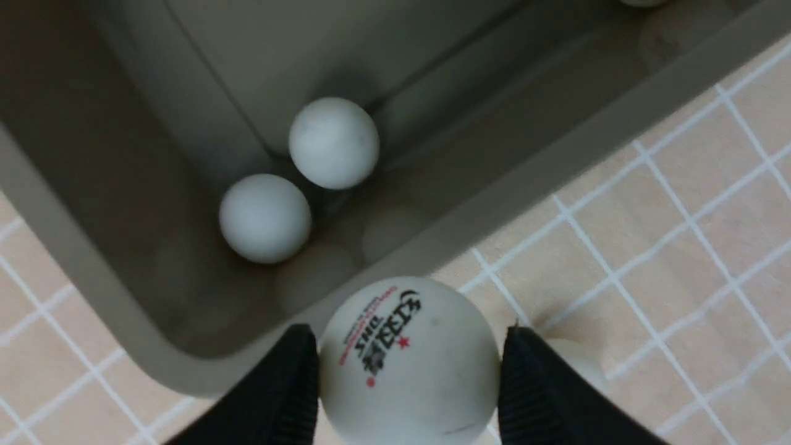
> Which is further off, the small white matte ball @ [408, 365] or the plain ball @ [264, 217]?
The plain ball is further.
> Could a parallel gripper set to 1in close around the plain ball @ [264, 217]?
No
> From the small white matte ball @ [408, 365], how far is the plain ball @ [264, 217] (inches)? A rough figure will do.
About 6in, straight-line.
